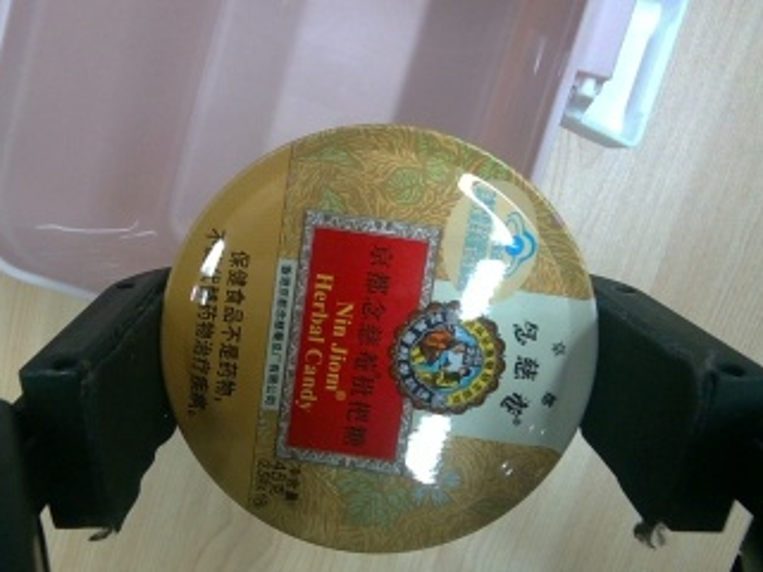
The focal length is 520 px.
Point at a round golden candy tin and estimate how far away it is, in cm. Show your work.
Location: (380, 325)
Edges: (163, 339), (594, 339)
Size in the image = 594 - 163 = 431 px
Actual size: about 6.9 cm
Distance = focal length * actual size / size in the image = 520 * 6.9 / 431 = 8.3 cm
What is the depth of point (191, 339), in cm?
8.3
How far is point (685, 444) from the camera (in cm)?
6.6
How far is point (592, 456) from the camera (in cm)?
25.4
